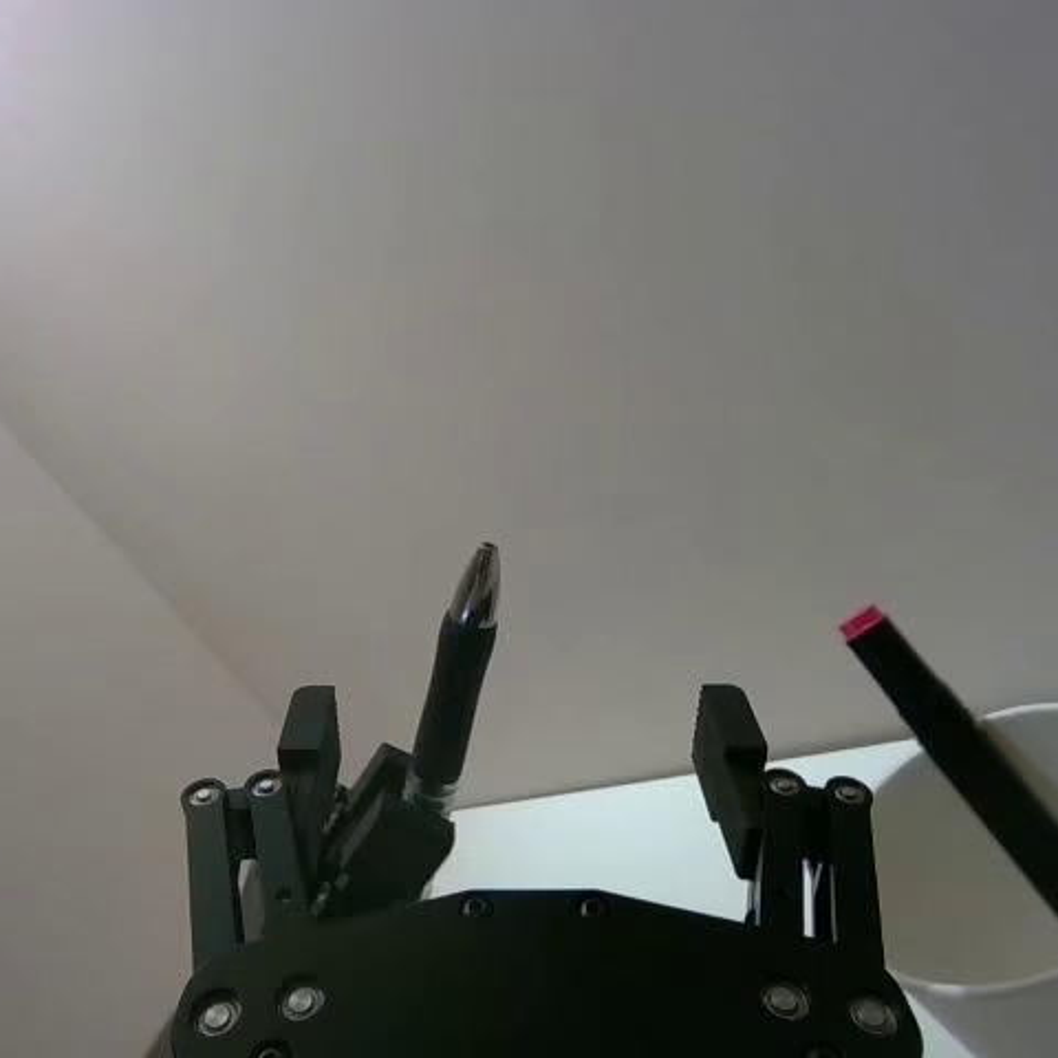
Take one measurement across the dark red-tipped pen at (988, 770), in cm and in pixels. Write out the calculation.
True size ~ 1.5 cm
Endpoints: (962, 792), (1007, 756)
Size in the image = sqrt((1007 - 962)**2 + (792 - 756)**2) = 58 px
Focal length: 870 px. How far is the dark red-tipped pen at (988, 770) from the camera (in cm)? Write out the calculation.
Depth = focal length * true size / size in the image = 870 * 1.5 / 58 = 22.5 cm
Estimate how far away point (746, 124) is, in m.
0.319
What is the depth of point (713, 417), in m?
0.404
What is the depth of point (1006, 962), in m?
0.239
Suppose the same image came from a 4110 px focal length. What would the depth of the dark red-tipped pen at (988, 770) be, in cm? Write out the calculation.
Depth = focal length * true size / size in the image = 4110 * 1.5 / 58 = 106.3 cm
